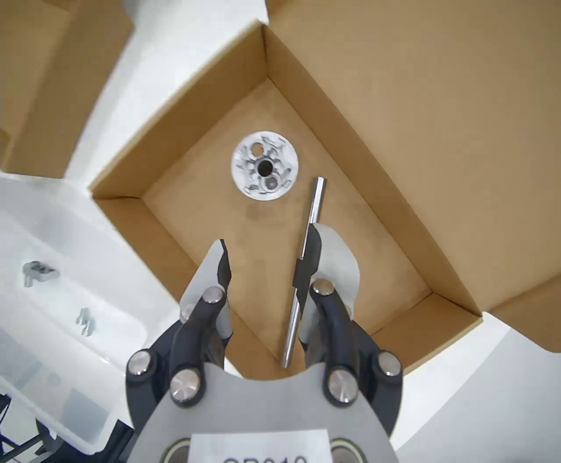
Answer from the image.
Input: i need the depth for the rod located at <315, 202>
Answer in millimetres.
Output: About 221mm
Input: What distance is the round disc located at <265, 165> from the camera at, in millimetres?
Output: About 180mm
Input: How much distance separates the camera from the spot at pixel <491, 217>, in millimetres?
Output: About 159mm
Input: Next: the spot at pixel <255, 54> or the spot at pixel <406, 264>, which is closer to the camera?
Output: The spot at pixel <255, 54>
Input: Kindly provide the distance between the rod located at <315, 202> and the round disc located at <265, 165>. Answer in millimetres.
Output: About 71mm
Input: Give me the range from the camera to the spot at pixel <380, 385>. Answer in millimetres.
Output: About 61mm
Input: Estimate the distance between the camera and the spot at pixel <321, 98>. Answer in millimetres.
Output: About 168mm
